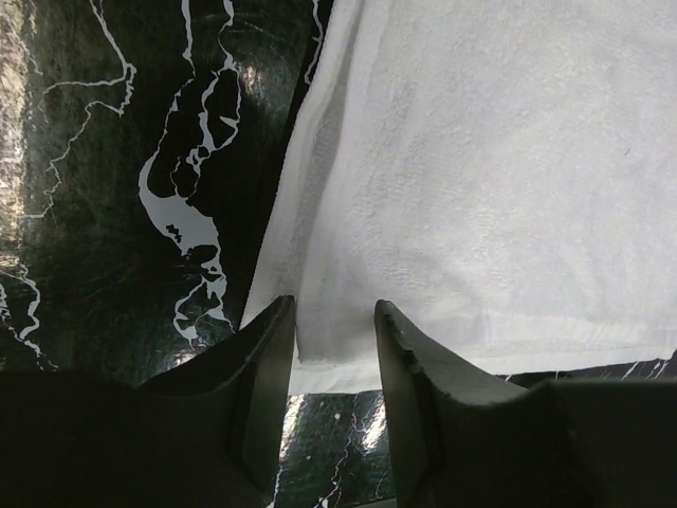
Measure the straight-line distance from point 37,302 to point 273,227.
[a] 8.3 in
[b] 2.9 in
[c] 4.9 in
[b]
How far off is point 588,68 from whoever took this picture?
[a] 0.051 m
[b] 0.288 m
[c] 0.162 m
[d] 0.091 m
[c]
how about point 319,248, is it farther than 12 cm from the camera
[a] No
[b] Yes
[b]
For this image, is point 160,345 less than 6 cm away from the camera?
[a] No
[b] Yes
[a]
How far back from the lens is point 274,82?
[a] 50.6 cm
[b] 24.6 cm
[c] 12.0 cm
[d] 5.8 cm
[c]
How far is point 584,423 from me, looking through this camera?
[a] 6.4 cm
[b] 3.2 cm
[b]
